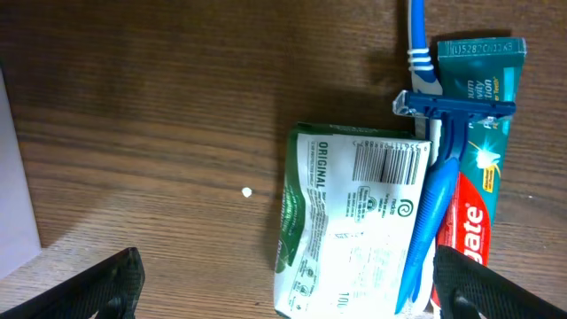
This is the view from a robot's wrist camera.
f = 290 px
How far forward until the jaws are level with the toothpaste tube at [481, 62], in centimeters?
5.5

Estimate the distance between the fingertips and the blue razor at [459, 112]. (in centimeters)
8.8

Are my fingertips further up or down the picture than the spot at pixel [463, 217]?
down

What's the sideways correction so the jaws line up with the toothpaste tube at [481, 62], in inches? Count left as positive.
-3.3

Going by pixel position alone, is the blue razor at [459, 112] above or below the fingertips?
above

